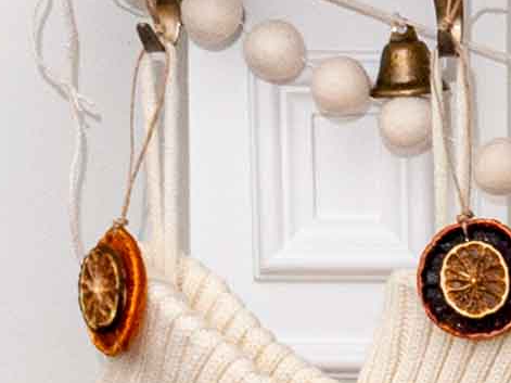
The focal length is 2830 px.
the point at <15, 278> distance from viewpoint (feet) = 4.9
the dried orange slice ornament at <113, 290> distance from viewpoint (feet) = 4.3
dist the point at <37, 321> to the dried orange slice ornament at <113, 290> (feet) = 0.6
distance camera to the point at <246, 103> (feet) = 4.5
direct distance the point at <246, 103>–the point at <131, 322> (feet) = 0.4
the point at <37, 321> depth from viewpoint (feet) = 4.9
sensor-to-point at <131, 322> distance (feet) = 4.3
